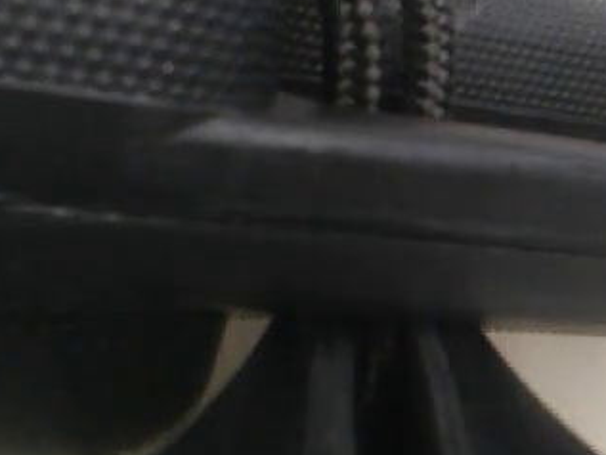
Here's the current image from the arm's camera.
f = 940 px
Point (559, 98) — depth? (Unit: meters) Approx. 0.11m
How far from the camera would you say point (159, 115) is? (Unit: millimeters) Approx. 85mm
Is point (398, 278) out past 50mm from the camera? Yes
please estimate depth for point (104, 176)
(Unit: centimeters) Approx. 9cm
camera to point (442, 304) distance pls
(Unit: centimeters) Approx. 10cm
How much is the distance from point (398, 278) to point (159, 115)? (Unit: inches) Approx. 1in
